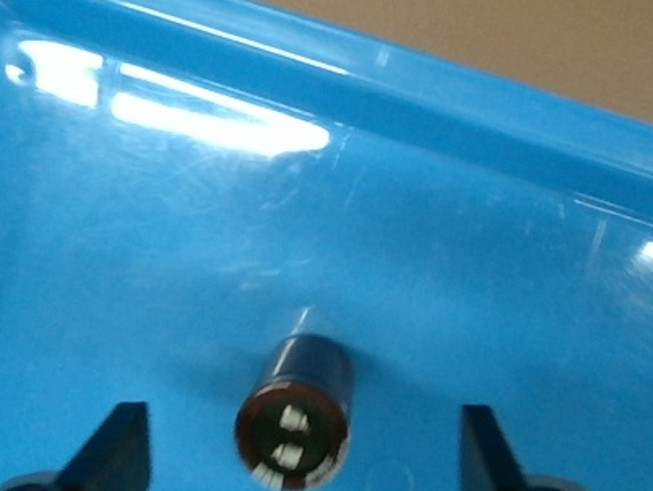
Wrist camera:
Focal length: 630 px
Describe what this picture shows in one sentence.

A dark cylindrical capacitor with two metal terminals sits in a shiny blue tray, with the dark tips of a gripper at the bottom of the view.

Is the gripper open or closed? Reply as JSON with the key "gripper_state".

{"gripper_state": "open"}

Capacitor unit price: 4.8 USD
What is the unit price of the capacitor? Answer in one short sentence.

The capacitor's unit price is 4.8 USD.

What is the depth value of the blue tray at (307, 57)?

6.7 in

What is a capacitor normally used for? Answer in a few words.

Storing electrical charge

